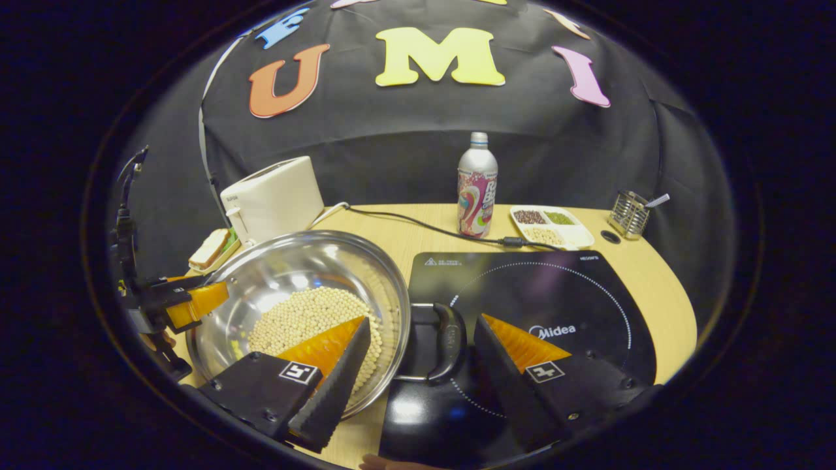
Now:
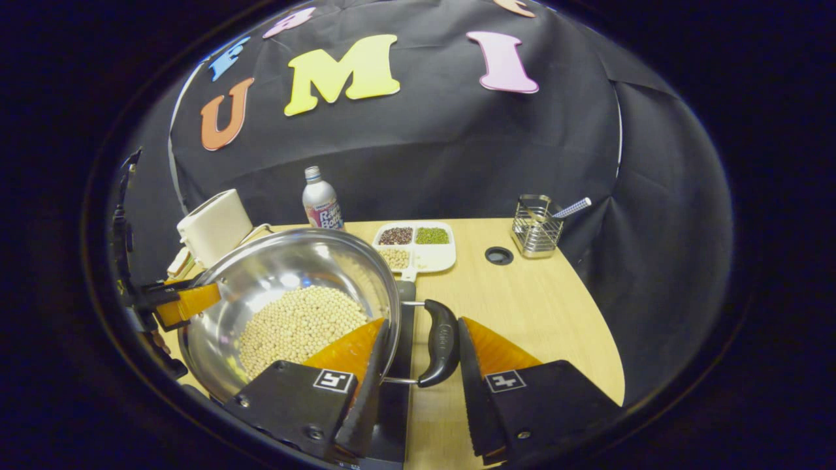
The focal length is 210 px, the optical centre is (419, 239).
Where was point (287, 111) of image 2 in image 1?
[379, 80]
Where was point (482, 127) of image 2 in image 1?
[571, 129]
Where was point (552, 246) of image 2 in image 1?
[638, 230]
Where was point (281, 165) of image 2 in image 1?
[364, 137]
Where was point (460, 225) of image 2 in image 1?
[570, 212]
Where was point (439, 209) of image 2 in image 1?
[532, 199]
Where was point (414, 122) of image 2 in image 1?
[519, 115]
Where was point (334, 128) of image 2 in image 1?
[434, 107]
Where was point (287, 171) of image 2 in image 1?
[370, 145]
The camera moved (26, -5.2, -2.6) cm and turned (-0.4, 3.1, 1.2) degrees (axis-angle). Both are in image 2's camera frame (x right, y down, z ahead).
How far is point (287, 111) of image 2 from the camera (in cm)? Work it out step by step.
Match in image 1: (379, 80)
Lens distortion: too large to triangulate
Depth ≈ 43.3 cm
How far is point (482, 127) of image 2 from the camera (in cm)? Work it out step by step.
Match in image 1: (571, 129)
Lens distortion: too large to triangulate
Depth ≈ 47.0 cm
